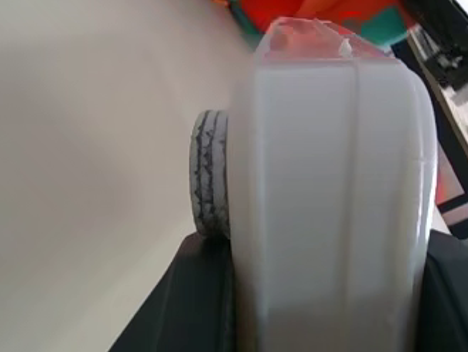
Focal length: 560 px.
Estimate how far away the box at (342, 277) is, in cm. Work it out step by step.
True size ≈ 2.3 cm
Opposite edges: (236, 277), (421, 277)
Apparent size = 421 − 236 = 185 px
Distance = focal length × true size ÷ apparent size = 560 × 2.3 ÷ 185 = 7.0 cm
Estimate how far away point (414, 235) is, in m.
0.068
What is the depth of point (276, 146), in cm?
6.6
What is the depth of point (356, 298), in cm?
6.9
